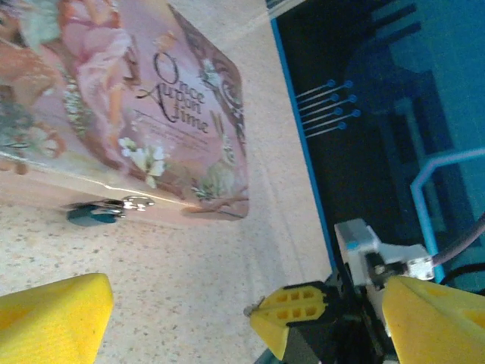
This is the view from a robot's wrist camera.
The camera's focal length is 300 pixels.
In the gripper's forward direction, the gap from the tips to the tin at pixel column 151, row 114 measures 14.1 cm.
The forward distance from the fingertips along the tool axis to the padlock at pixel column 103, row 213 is 10.2 cm.
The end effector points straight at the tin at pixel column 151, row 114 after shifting 6.9 cm to the left and 2.0 cm up.
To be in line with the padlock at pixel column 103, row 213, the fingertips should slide 9.9 cm to the left.
